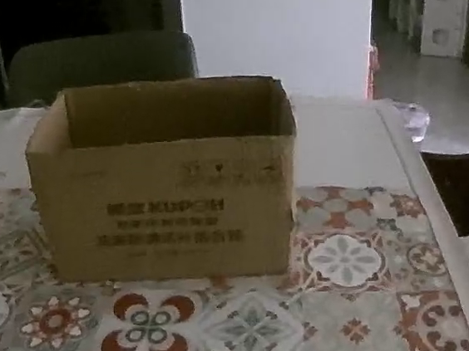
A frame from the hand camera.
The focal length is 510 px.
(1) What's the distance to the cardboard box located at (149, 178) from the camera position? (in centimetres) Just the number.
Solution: 41.9
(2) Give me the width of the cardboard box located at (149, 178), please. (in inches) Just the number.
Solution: 8.8
